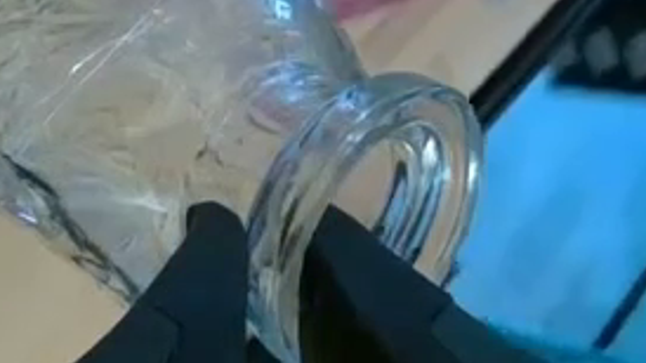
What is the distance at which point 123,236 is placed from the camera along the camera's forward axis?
0.395ft

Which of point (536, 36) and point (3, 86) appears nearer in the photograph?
point (3, 86)

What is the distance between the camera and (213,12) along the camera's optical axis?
4.99 inches

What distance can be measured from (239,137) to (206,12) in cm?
2.6

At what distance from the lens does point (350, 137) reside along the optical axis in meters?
0.107

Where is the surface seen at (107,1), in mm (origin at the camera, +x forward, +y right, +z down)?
(130, -38, -32)

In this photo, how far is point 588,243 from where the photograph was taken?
8.009 feet

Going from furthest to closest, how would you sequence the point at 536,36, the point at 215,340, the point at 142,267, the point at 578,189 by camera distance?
1. the point at 578,189
2. the point at 536,36
3. the point at 142,267
4. the point at 215,340

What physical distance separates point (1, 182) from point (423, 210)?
72 mm

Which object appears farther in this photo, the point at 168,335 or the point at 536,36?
the point at 536,36

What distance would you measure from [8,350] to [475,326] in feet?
1.086

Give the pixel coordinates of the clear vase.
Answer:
(137,83)

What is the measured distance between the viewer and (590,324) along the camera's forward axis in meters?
2.541

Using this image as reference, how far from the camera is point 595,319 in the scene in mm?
2546

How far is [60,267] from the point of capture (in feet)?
1.191

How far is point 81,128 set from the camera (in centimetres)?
12.3

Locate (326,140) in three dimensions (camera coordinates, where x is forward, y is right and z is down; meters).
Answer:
(0.108, 0.000, -0.006)
